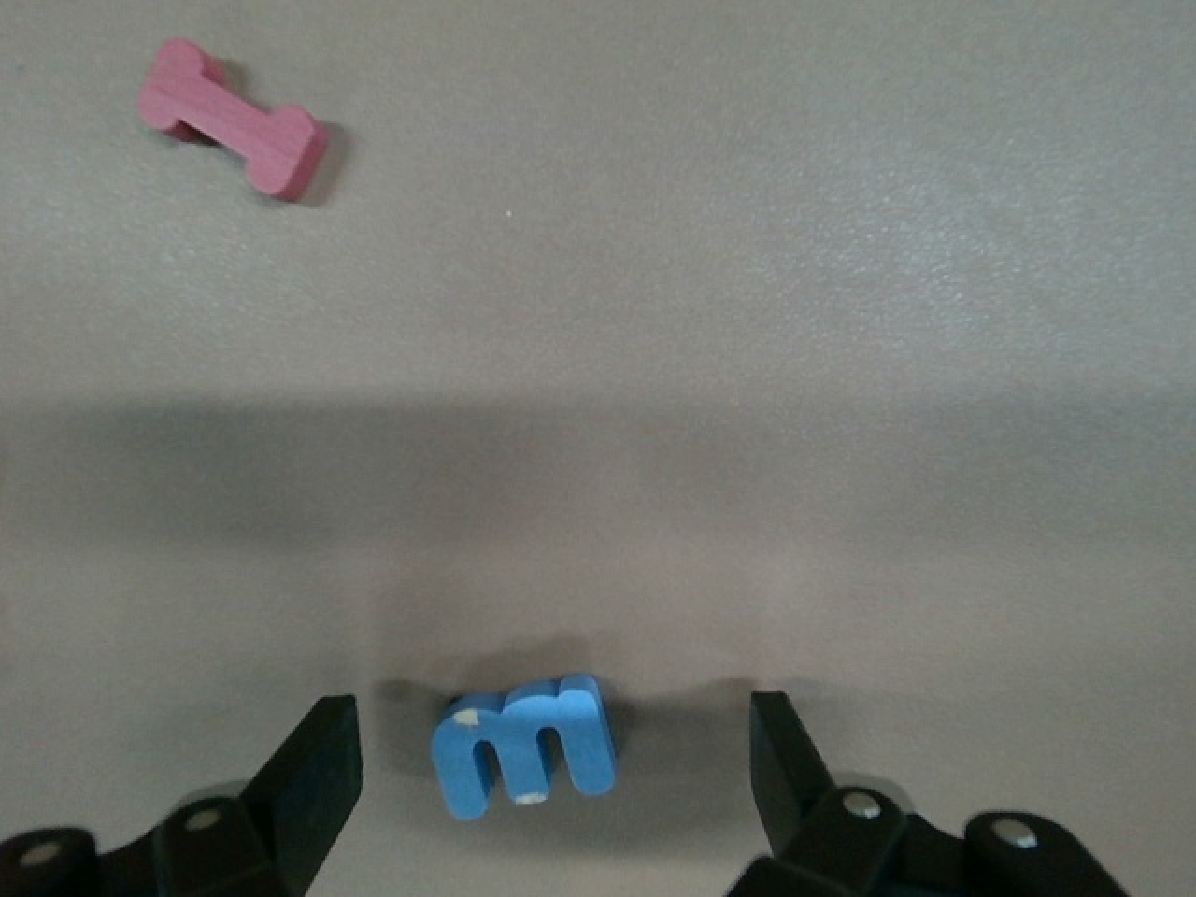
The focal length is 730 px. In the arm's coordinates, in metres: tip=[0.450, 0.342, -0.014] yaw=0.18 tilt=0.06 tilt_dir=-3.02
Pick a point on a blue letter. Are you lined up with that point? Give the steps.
Blue letter: at (526, 740)
Spot straight below the gripper: (554, 714)
Gap right in the picture: about -0.005 m
Gap up in the picture: about 0.003 m
Picture right, in the arm's axes = (cos(yaw), sin(yaw)) = (cos(0.18), sin(0.18)) = (0.984, 0.179)
Picture up, in the arm's axes = (-sin(yaw), cos(yaw)) = (-0.179, 0.984)
Move = gap right * picture right + gap up * picture up = -0.005 * (0.984, 0.179) + 0.003 * (-0.179, 0.984) = (-0.005, 0.002) m
New position = tip + move = (0.450, 0.342) + (-0.005, 0.002) = (0.445, 0.344) m
Distance to move = sqrt((-0.005)^2 + 0.002^2) = 0.005 m
Lined up (within 0.02 m)? 0.005 < 0.02, so yes
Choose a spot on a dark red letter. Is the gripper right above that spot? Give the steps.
Dark red letter: at (232, 118)
Spot straight below the gripper: (554, 714)
Gap right in the picture: about -0.057 m
Gap up in the picture: about 0.125 m
Picture right, in the arm's axes = (cos(yaw), sin(yaw)) = (cos(0.18), sin(0.18)) = (0.984, 0.179)
Picture up, in the arm's axes = (-sin(yaw), cos(yaw)) = (-0.179, 0.984)
Move = gap right * picture right + gap up * picture up = -0.057 * (0.984, 0.179) + 0.125 * (-0.179, 0.984) = (-0.078, 0.113) m
New position = tip + move = (0.450, 0.342) + (-0.078, 0.113) = (0.372, 0.455) m
Distance to move = sqrt((-0.078)^2 + 0.113^2) = 0.137 m
Lined up (within 0.02 m)? 0.137 >= 0.02, so no
